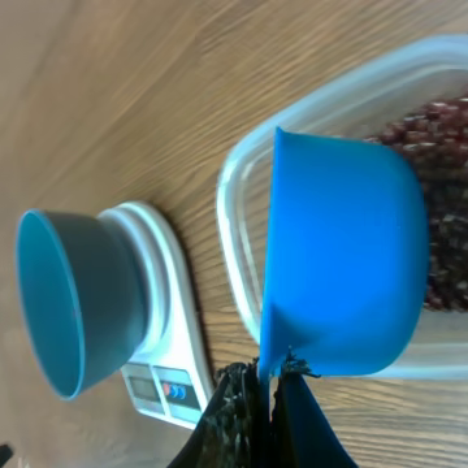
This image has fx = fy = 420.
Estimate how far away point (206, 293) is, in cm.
37.2
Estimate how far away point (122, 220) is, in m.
0.379
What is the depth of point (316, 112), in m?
0.175
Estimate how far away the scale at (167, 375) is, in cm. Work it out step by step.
Actual size ≈ 21.9 cm
Edges: (128, 202), (178, 424)
Apparent size = √((178 - 128)² + (424 - 202)²) = 228 px
Distance = focal length × actual size / apparent size = 420 × 21.9 / 228 = 40.3 cm
